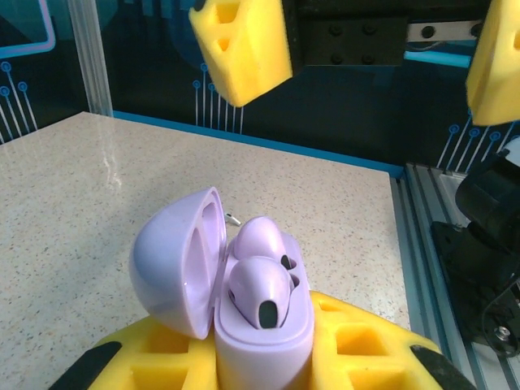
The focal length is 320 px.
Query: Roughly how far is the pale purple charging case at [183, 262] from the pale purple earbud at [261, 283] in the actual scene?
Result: As the crow flies, the pale purple charging case at [183, 262] to the pale purple earbud at [261, 283] is 1.5 cm.
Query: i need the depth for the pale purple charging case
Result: The image puts the pale purple charging case at a depth of 5.7 cm.
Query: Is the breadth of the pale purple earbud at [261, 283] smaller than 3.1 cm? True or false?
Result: true
